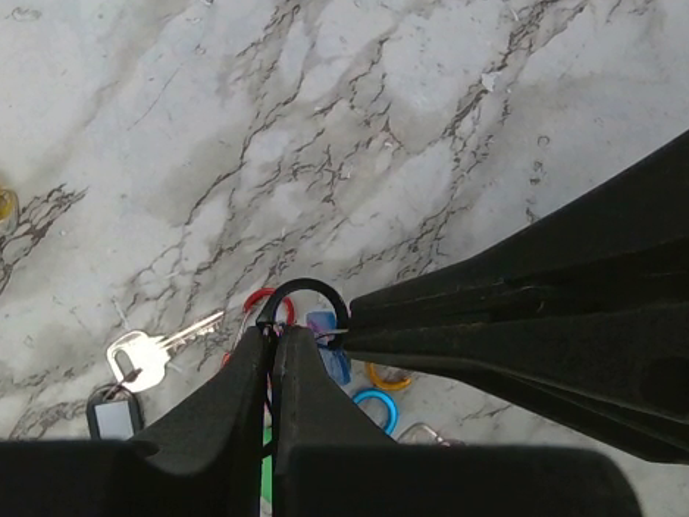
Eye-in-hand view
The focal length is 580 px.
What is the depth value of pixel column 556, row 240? About 10.4 centimetres
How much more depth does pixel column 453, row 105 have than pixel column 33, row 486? About 23.6 centimetres
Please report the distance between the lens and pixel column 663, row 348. About 8.5 centimetres
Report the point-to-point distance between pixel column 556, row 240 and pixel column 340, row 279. About 15.5 centimetres
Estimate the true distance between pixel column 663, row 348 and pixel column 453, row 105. About 19.9 centimetres
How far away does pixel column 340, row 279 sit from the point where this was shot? About 25.4 centimetres
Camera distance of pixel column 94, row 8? About 24.7 centimetres
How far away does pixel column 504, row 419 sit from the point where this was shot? About 26.0 centimetres
